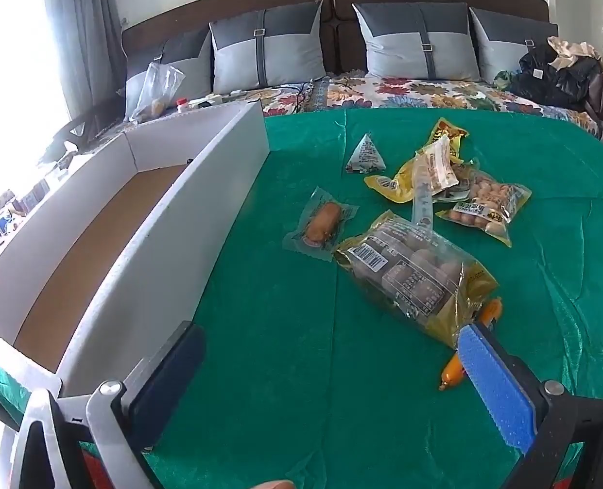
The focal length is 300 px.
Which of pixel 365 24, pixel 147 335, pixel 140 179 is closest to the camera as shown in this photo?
pixel 147 335

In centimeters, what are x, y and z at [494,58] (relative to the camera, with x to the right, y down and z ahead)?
(92.5, -91.9, 103.2)

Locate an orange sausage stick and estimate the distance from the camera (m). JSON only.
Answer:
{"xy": [452, 371], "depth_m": 0.182}

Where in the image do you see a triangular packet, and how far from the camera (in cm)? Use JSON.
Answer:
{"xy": [365, 154], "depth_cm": 40.7}

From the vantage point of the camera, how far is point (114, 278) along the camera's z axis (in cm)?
17.5

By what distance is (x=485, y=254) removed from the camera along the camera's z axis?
10.63 inches

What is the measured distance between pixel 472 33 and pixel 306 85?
0.918m

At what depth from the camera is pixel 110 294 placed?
0.547ft

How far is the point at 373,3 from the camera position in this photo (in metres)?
1.063

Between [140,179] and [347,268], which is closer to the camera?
[347,268]

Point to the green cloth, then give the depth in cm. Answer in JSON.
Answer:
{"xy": [277, 364], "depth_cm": 22.7}

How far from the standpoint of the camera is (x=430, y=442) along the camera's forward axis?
15.7 centimetres

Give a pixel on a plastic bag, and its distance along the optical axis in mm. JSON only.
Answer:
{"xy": [158, 90], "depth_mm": 1261}

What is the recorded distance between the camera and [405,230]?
238mm

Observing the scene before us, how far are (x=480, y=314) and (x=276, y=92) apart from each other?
3.930 feet

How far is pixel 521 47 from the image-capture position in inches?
36.85

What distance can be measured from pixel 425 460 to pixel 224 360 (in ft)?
0.575

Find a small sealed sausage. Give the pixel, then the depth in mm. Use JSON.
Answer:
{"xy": [321, 224], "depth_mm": 323}

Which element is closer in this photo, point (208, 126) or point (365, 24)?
point (208, 126)

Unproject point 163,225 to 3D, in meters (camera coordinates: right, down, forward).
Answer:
(-0.115, -0.015, 0.230)

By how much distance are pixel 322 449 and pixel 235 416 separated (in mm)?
70

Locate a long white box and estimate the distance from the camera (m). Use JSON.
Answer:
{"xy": [141, 252], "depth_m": 0.201}

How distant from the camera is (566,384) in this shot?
0.489ft
